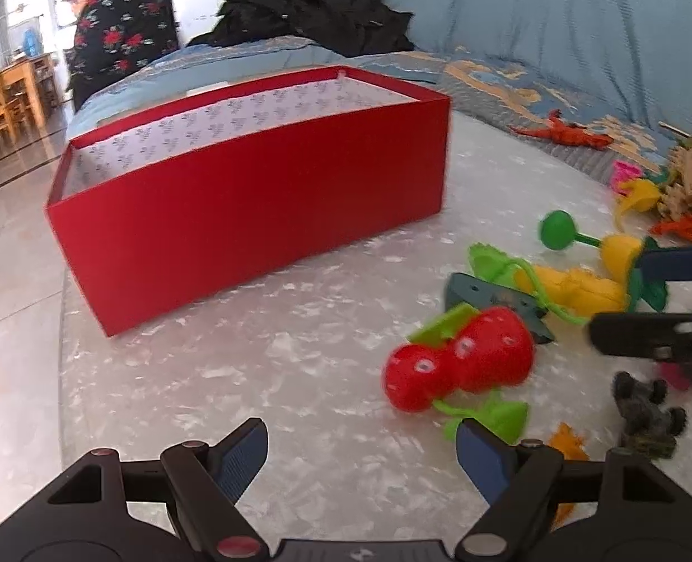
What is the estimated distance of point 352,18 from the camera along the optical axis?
52.77 inches

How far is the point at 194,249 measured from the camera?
26.8cm

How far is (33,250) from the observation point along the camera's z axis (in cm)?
120.6

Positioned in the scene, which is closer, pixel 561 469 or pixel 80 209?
pixel 561 469

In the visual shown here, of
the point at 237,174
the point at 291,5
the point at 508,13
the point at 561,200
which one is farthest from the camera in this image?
the point at 291,5

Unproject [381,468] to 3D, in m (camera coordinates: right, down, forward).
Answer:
(0.017, 0.093, 0.192)

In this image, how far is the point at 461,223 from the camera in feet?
1.198

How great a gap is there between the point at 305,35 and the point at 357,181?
1417 millimetres

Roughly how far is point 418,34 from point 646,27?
2.976 ft

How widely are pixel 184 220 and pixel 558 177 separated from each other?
417mm

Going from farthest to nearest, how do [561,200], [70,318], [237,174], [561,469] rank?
[561,200], [70,318], [237,174], [561,469]

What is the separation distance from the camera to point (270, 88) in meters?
0.405

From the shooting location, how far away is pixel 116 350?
0.857 feet

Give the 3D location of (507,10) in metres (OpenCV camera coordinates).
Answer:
(0.489, -0.868, 1.036)

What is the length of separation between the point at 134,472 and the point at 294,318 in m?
0.197

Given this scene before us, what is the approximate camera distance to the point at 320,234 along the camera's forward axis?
0.317 meters

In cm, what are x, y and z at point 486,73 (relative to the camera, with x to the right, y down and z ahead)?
(29.8, -46.1, 79.3)

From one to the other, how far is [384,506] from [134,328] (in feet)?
0.702

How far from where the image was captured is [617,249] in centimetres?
28.1

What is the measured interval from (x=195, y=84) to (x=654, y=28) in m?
1.290

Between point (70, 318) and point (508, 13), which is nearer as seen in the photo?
point (70, 318)

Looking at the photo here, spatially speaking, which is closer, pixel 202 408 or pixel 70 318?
pixel 202 408

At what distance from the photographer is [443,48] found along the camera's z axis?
1.323m
